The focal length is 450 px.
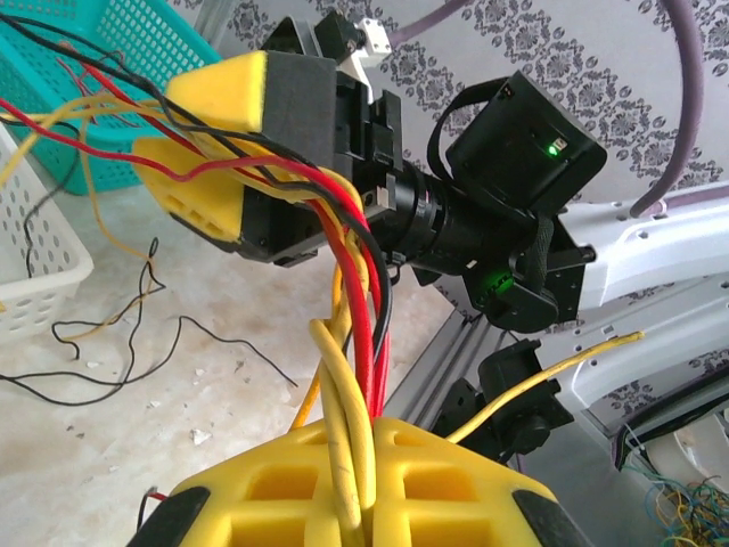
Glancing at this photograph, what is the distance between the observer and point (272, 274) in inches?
20.44

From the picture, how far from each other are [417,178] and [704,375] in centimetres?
65.4

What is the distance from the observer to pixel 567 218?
0.975ft

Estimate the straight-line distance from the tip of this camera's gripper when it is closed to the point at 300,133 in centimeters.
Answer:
11.7

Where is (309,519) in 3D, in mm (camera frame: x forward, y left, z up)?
(58, 6, -32)

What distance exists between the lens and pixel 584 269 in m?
0.278

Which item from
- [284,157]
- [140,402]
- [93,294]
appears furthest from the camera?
[93,294]

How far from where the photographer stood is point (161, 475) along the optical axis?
0.314 meters

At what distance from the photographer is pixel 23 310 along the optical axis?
28.1 centimetres

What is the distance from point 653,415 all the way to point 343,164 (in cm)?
73.0

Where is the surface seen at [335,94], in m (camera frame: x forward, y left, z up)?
(0.195, 0.009, 0.080)

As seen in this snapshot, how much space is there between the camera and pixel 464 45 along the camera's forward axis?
65.8 cm

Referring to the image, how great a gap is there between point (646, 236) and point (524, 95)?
0.445ft

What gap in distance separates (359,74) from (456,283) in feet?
1.975

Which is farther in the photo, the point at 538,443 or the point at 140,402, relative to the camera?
the point at 538,443

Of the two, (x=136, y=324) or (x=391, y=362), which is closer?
(x=136, y=324)

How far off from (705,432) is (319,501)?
798 mm

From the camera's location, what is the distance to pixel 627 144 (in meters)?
0.604

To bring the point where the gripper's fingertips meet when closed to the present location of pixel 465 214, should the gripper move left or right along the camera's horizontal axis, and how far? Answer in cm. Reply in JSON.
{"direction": "right", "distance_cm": 6.1}

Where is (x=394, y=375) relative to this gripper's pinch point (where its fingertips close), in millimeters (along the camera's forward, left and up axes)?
(434, -44, -81)

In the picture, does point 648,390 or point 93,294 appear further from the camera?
point 648,390

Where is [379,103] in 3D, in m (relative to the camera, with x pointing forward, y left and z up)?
(0.206, -0.011, 0.080)

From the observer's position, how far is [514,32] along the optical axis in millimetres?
622

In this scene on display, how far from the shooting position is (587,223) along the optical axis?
290 mm

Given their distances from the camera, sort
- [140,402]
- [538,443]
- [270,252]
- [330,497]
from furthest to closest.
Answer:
[538,443] > [140,402] > [270,252] > [330,497]

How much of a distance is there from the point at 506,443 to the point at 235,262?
13.20 inches

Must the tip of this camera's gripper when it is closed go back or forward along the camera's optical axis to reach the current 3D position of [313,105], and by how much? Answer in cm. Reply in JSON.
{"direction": "forward", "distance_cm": 8.0}
